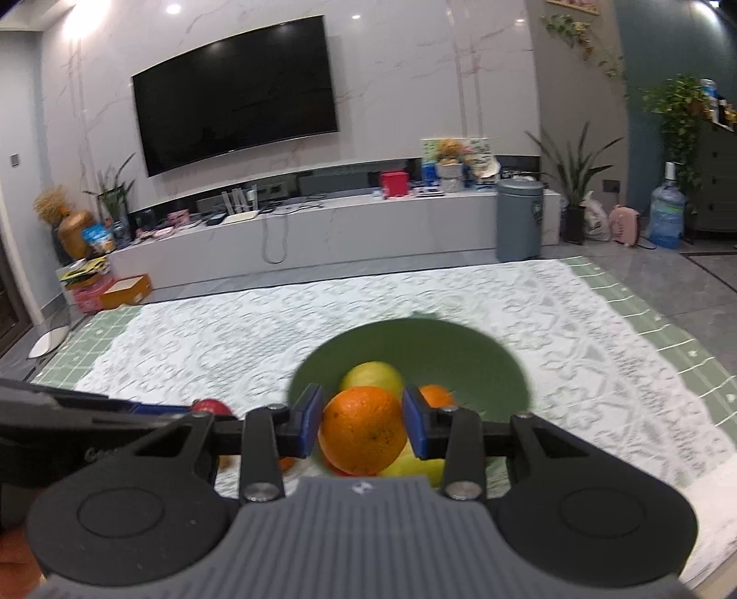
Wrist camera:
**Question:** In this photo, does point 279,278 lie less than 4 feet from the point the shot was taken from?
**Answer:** No

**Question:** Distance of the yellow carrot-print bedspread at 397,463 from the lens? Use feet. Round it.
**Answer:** No yellow carrot-print bedspread in view

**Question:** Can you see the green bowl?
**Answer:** Yes

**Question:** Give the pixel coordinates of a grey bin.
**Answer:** 519,219

